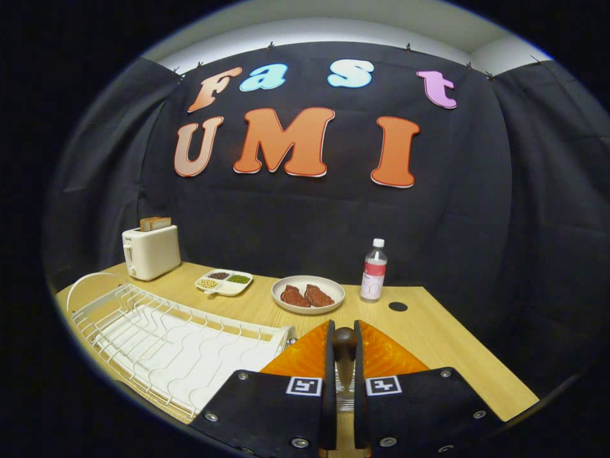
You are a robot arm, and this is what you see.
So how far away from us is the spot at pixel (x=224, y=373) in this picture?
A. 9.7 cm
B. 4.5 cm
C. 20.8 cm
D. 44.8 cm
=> C
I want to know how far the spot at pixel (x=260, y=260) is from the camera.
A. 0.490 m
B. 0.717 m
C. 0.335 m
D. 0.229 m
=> B
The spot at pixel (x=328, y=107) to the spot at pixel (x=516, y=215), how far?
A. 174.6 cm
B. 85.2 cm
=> B
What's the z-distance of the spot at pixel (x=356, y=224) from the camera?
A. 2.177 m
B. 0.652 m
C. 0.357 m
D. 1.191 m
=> B
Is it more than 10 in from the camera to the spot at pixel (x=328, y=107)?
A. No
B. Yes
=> B
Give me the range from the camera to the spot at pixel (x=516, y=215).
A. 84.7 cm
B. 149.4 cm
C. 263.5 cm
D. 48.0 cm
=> D
